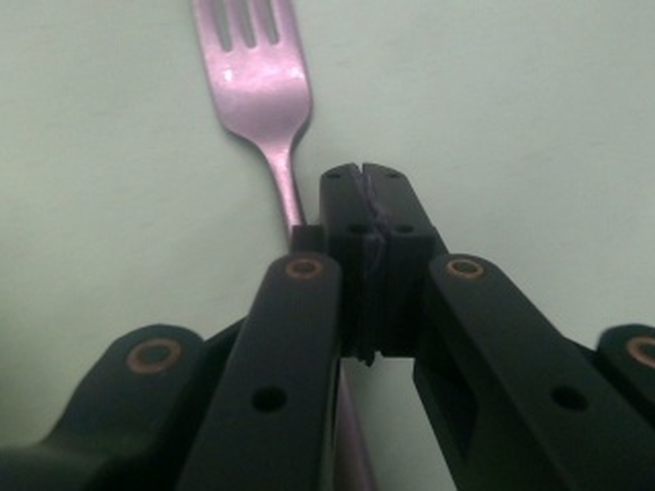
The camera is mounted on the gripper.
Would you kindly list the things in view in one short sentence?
A metal fork lies on a plain pale surface beneath a black gripper.
Of the spot seen at <559, 123> and point <639, 432>, which sits deeper in the scene?
the spot seen at <559, 123>
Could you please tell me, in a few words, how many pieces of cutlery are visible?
Just one
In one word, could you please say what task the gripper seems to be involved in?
Grasping
